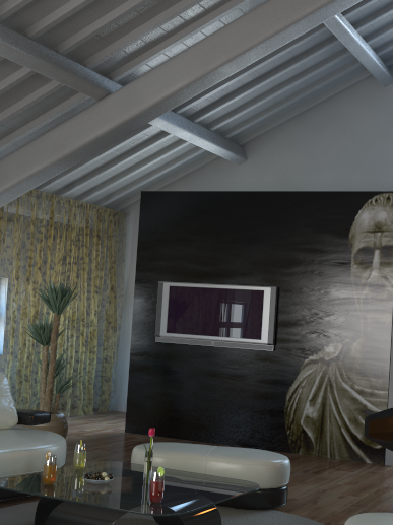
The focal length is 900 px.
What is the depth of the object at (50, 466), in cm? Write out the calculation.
Edges: (51, 452), (48, 486)
Physical span: about 18.9 cm
Span in pixels = sqrt((51 - 48)^2 + (486 - 452)^2) = 34 px
Distance = focal length * physical span / span in pixels = 900 * 18.9 / 34 = 500.3 cm
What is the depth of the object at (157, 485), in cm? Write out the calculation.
Edges: (158, 467), (155, 503)
Physical span: about 19.2 cm
Span in pixels = sqrt((158 - 155)^2 + (503 - 467)^2) = 36 px
Distance = focal length * physical span / span in pixels = 900 * 19.2 / 36 = 480.0 cm
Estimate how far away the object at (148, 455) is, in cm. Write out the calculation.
Edges: (151, 427), (146, 483)
Physical span: about 32.5 cm
Span in pixels = sqrt((151 - 146)^2 + (483 - 427)^2) = 56 px
Distance = focal length * physical span / span in pixels = 900 * 32.5 / 56 = 522.3 cm
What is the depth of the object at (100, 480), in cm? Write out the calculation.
Edges: (83, 478), (113, 478)
Physical span: about 16.8 cm
Span in pixels = 113 - 83 = 30 px
Distance = focal length * physical span / span in pixels = 900 * 16.8 / 30 = 504.0 cm
